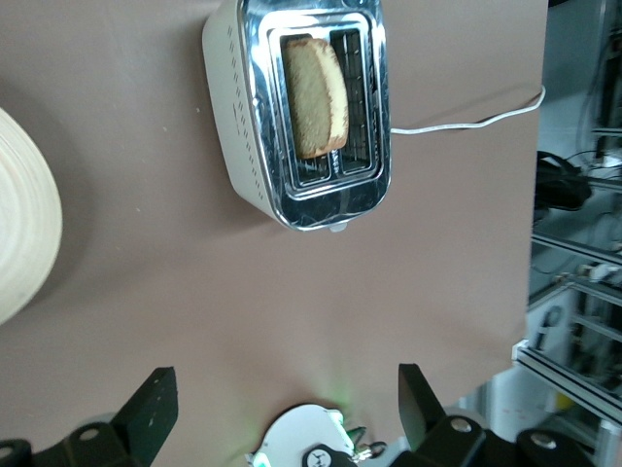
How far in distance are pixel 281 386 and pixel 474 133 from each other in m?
0.592

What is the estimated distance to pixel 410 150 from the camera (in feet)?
2.155

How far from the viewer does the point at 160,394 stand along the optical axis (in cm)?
13.2

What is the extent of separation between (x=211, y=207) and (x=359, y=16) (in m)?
0.304

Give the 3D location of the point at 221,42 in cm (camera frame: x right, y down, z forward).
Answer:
(-9.3, -19.5, 37.8)

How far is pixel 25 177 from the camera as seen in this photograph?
393 mm

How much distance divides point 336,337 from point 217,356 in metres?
0.221

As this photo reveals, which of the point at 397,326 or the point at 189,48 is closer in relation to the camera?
the point at 189,48

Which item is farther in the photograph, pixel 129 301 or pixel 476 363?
pixel 476 363

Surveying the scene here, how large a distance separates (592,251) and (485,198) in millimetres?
1033

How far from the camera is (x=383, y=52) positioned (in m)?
0.383

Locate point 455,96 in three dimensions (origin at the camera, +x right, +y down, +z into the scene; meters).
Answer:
(0.253, -0.247, 0.668)

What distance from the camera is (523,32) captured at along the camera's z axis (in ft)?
2.277

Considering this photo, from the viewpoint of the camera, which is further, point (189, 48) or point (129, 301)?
point (129, 301)

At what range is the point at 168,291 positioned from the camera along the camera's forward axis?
1.744 ft

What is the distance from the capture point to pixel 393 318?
2.468 feet

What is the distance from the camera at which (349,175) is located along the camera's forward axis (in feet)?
1.333

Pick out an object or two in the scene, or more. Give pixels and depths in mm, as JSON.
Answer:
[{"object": "bread", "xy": [317, 96], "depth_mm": 337}, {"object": "toaster", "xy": [244, 117], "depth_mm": 368}]
